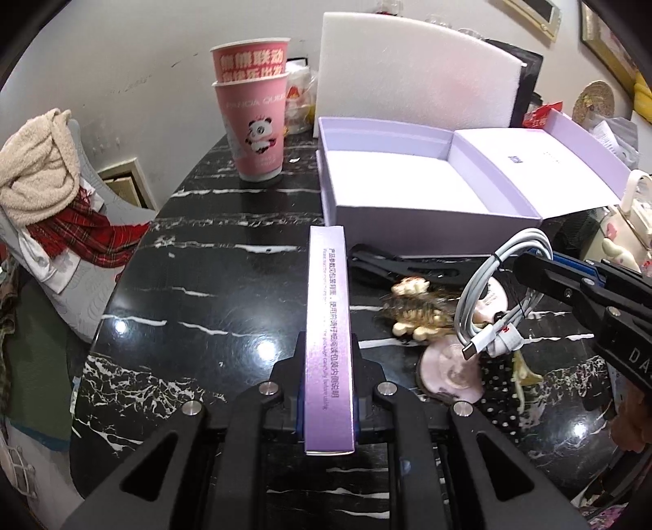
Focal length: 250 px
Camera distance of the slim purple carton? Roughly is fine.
6 cm
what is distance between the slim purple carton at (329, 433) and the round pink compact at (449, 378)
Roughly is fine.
11 cm
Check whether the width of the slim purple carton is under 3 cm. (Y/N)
Y
